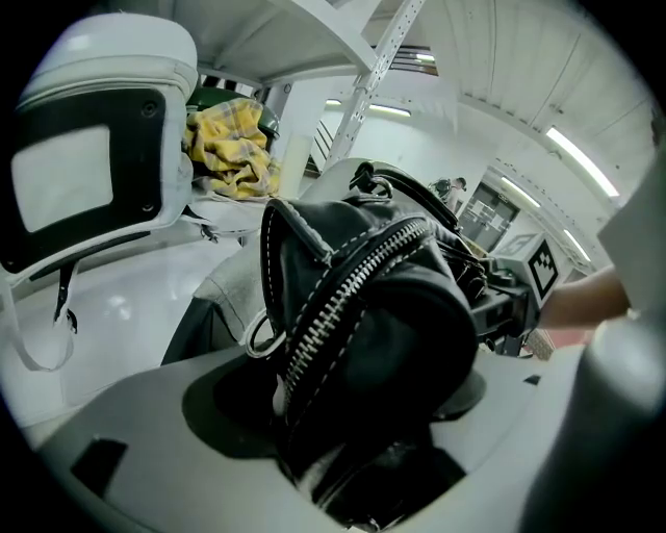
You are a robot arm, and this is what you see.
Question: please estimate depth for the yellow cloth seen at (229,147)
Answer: 21 centimetres

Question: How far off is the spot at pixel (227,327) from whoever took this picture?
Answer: 13 centimetres

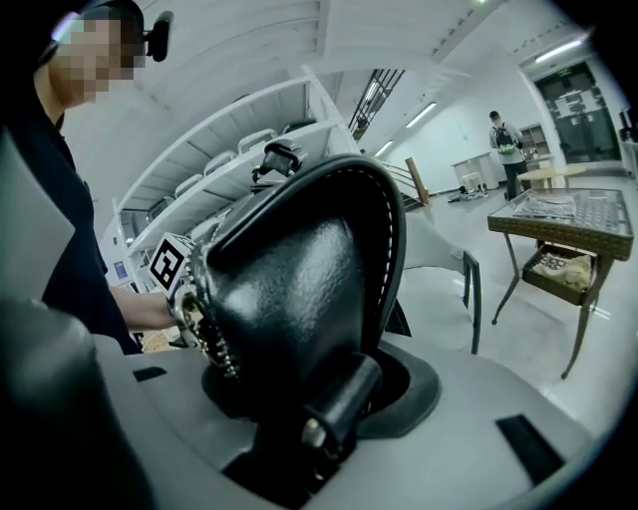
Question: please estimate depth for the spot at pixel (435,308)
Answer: 49 centimetres

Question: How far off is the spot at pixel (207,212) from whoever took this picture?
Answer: 119 centimetres

